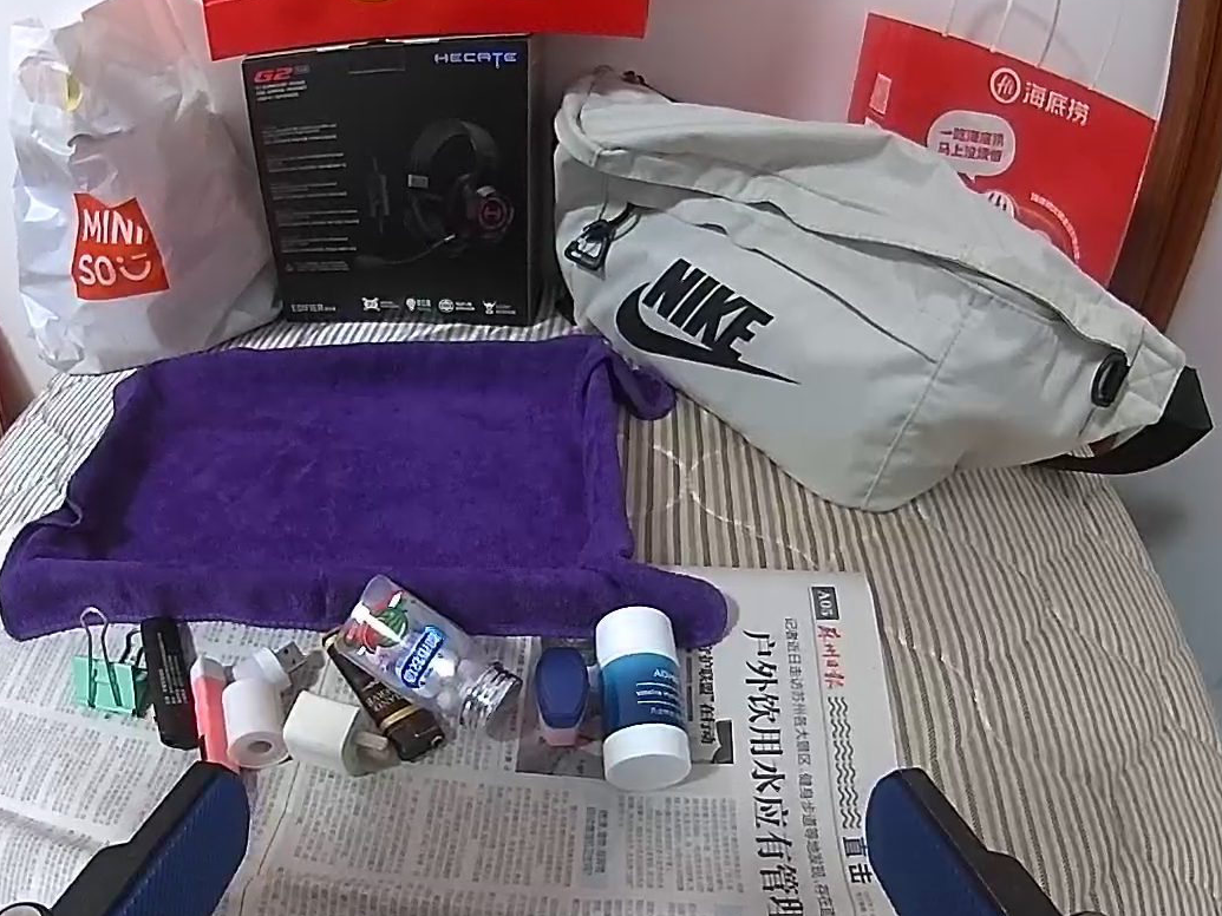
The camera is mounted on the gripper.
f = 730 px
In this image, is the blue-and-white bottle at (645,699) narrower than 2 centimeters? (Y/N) N
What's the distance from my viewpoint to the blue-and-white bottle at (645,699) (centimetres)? 29.1 centimeters
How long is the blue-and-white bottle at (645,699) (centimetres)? 8.1 centimeters
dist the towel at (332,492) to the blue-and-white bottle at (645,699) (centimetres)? 23.2 centimeters
